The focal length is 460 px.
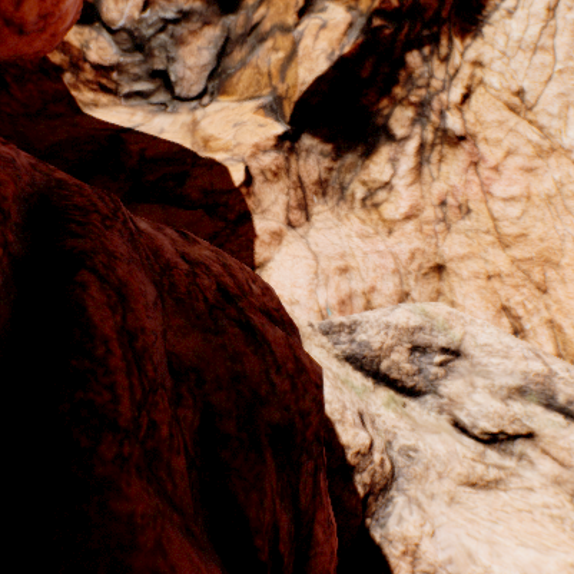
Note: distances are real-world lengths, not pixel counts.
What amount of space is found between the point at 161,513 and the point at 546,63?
18377 mm

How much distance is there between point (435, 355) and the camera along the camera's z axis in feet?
27.9

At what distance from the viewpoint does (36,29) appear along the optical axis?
5743 mm

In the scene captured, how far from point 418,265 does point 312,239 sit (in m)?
3.08

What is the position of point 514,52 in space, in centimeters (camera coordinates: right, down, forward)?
(745, -779, 1543)

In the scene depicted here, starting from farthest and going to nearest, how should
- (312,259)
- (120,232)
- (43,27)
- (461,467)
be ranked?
1. (312,259)
2. (461,467)
3. (43,27)
4. (120,232)

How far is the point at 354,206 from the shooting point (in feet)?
45.0

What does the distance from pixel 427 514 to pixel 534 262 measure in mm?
8866

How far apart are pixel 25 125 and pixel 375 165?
9882 millimetres

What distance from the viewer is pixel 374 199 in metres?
13.7

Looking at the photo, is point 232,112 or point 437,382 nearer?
point 437,382

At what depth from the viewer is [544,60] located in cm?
1573

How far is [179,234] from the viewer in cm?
516

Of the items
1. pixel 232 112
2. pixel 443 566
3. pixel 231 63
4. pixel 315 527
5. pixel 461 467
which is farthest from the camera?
pixel 231 63

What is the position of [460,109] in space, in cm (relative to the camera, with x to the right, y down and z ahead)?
(530, -552, 1439)

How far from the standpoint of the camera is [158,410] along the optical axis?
287 centimetres

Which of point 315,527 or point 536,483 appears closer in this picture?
point 315,527

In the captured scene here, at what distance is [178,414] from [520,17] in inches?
710

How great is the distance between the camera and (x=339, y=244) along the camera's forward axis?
11864 mm

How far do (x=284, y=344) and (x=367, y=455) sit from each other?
3.92 metres

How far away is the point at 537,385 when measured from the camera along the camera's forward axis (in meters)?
8.00

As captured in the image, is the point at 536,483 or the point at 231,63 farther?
the point at 231,63

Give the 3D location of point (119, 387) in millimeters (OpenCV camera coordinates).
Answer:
(-963, 567, 2574)
